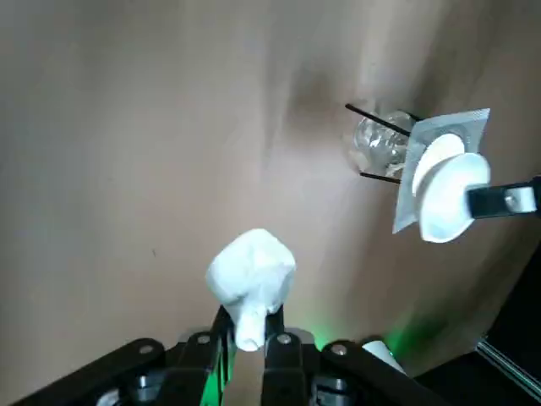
Along the camera's viewing axis, the crucible at 452,194 is 30.7 cm out.
Along the camera's viewing axis, the modeling clay sample at 251,271 is 13.6 cm out.
Along the camera's viewing axis, the spot at 414,240 is 61.3 cm out.
Along the camera's viewing axis, the spot at 359,279 is 58.5 cm out.
Along the camera's viewing axis, the spot at 281,169 is 41.5 cm out.
Along the camera's viewing axis, the spot at 136,48 is 29.1 cm out.
